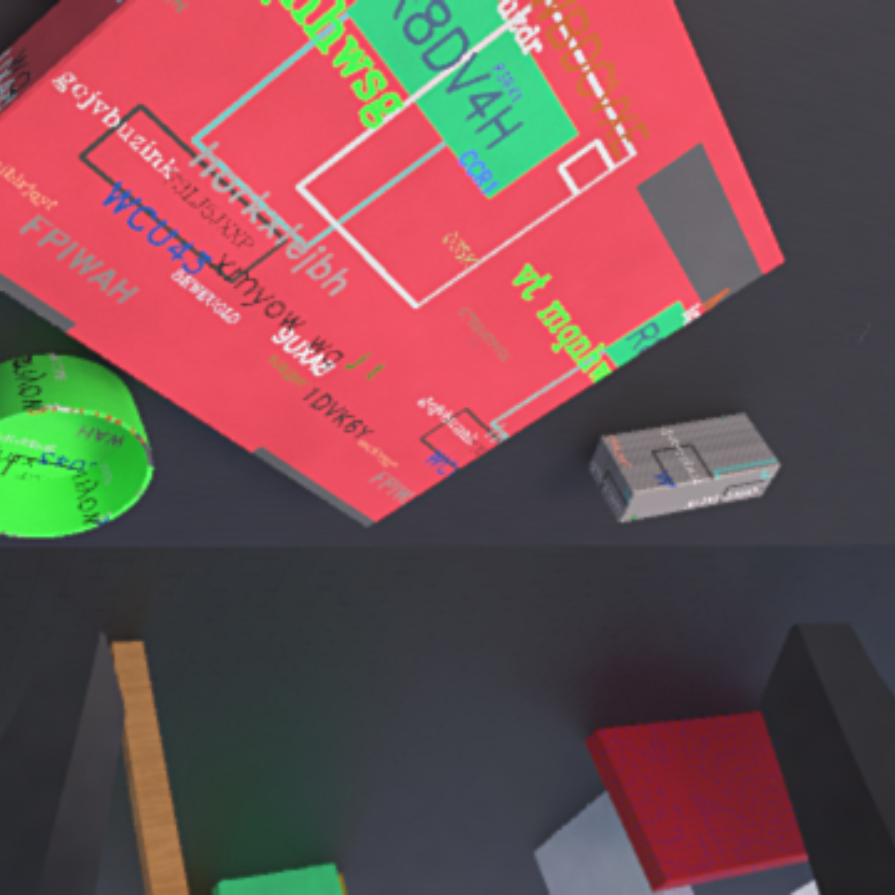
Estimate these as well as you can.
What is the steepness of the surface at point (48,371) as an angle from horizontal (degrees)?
roughly 83°
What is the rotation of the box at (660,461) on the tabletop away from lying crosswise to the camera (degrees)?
roughly 10°
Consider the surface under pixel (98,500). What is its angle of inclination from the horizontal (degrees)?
roughly 85°
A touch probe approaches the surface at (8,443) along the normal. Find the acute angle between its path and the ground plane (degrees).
roughly 90°
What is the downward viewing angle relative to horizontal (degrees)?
roughly 35°
